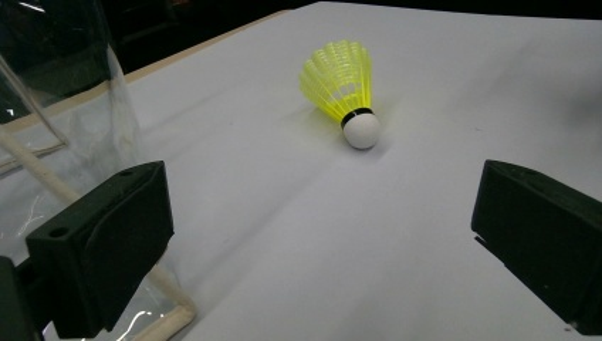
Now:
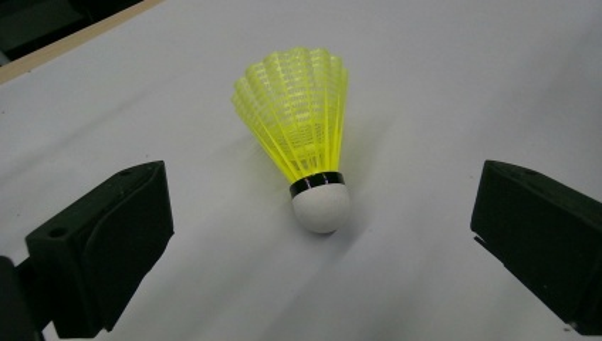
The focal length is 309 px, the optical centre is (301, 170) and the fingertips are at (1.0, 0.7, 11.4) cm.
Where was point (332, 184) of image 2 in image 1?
[368, 114]
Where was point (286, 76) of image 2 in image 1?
[337, 55]
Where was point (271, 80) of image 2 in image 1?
[329, 58]
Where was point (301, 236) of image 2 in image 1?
[348, 154]
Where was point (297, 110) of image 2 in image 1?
[345, 74]
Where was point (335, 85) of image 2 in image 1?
[366, 63]
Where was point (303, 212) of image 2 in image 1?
[351, 131]
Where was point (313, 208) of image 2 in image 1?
[357, 127]
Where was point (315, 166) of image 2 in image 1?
[357, 104]
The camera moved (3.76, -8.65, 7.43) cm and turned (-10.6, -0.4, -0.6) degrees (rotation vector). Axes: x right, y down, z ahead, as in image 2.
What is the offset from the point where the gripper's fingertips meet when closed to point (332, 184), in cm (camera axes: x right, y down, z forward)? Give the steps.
In image 1: (368, 114)
Lens distortion: small
With the camera's turn undone = (368, 114) rotated by (10.6, 0.4, 0.6) degrees = (375, 53)
Parallax in y = 53 − 184 = -131 px
Pixels from centre = 53 − 170 = -117 px
Depth = (focal length × move down − pixels from centre × move ahead) ÷ parallax = (309 × (-8.65) − (-117) × 7.43) ÷ (-131) = (-2672.85 − (-869.31)) ÷ (-131) = -1803.54 ÷ (-131) = 13.8 cm
Right of the camera = (x − centre x) × depth ÷ focal length = (332 − 301) × 13.8 ÷ 309 = 1.4 cm
Down from the camera = (y − centre y) × depth ÷ focal length = (184 − 170) × 13.8 ÷ 309 = 0.6 cm
Offset = (right, down, depth) − fingertips = (1.4, 0.6, 13.8) − (1.0, 0.7, 11.4) = (0.4, -0.1, 2.4) cm
Between the fingers? no
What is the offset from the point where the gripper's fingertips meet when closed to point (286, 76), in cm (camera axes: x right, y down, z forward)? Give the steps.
In image 1: (337, 55)
Lens distortion: small
With the camera's turn undone = (337, 55) rotated by (10.6, 0.4, 0.6) degrees = (344, -15)
Parallax in y = -15 − 76 = -91 px
Pixels from centre = -15 − 170 = -185 px
Depth = (focal length × move down − pixels from centre × move ahead) ÷ parallax = (309 × (-8.65) − (-185) × 7.43) ÷ (-91) = (-2672.85 − (-1374.55)) ÷ (-91) = -1298.3 ÷ (-91) = 14.3 cm
Right of the camera = (x − centre x) × depth ÷ focal length = (286 − 301) × 14.3 ÷ 309 = -0.7 cm
Down from the camera = (y − centre y) × depth ÷ focal length = (76 − 170) × 14.3 ÷ 309 = -4.4 cm
Offset = (right, down, depth) − fingertips = (-0.7, -4.4, 14.3) − (1.0, 0.7, 11.4) = (-1.7, -5.1, 2.9) cm
Between the fingers? no
